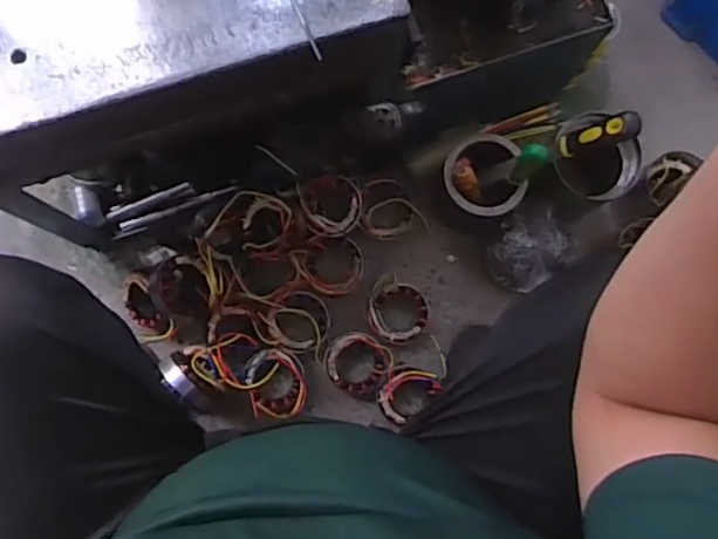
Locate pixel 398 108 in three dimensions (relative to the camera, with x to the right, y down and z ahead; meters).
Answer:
(0.048, -0.195, 0.798)

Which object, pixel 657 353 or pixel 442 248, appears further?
pixel 442 248

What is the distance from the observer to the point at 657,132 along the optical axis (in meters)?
1.068

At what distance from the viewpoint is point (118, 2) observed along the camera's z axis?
586mm

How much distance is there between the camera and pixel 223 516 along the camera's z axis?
39.3 centimetres

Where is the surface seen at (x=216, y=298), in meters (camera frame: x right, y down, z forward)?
(-0.197, 0.040, 0.908)

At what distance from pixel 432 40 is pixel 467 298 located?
379 mm

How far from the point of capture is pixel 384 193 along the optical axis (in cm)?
98.5

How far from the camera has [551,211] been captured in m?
0.888

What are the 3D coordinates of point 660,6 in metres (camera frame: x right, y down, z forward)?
(0.486, -0.424, 1.060)

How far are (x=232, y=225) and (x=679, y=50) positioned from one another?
769 mm

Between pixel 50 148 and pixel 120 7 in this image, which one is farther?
pixel 50 148

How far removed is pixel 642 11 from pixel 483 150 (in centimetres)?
44.4

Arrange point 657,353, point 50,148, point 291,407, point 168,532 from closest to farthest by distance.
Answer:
point 168,532
point 657,353
point 50,148
point 291,407

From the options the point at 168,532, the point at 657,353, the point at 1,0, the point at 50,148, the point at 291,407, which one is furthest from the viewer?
the point at 291,407

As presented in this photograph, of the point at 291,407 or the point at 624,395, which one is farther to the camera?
the point at 291,407

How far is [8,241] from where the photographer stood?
101.0 cm

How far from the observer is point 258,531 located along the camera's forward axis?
1.245 ft

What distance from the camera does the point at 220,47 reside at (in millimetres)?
583

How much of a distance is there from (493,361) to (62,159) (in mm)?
477

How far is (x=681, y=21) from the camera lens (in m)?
1.081

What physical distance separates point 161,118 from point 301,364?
1.351 feet

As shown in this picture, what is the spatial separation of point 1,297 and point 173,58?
24.8 cm
